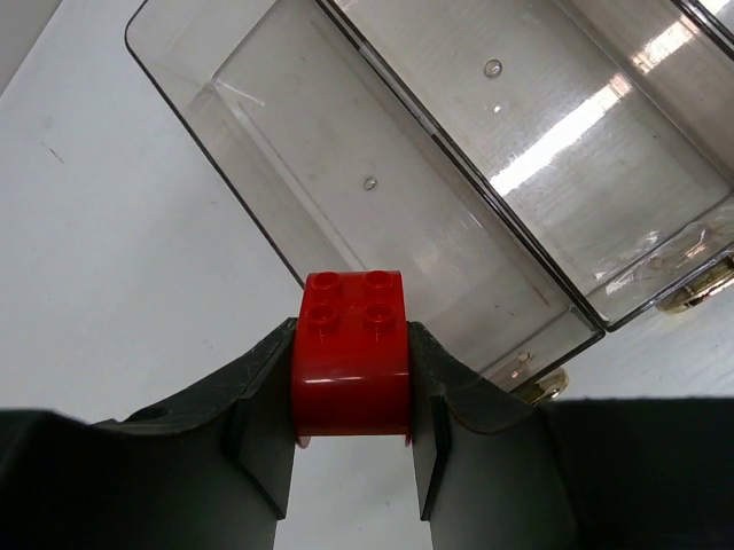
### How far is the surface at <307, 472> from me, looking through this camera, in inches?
9.9 in

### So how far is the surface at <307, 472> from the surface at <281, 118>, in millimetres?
197 mm

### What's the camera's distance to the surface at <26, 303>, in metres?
0.316 m

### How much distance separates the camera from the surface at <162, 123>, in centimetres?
26.9 cm

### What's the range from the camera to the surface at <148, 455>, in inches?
1.8 in

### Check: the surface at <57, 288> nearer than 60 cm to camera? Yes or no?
yes

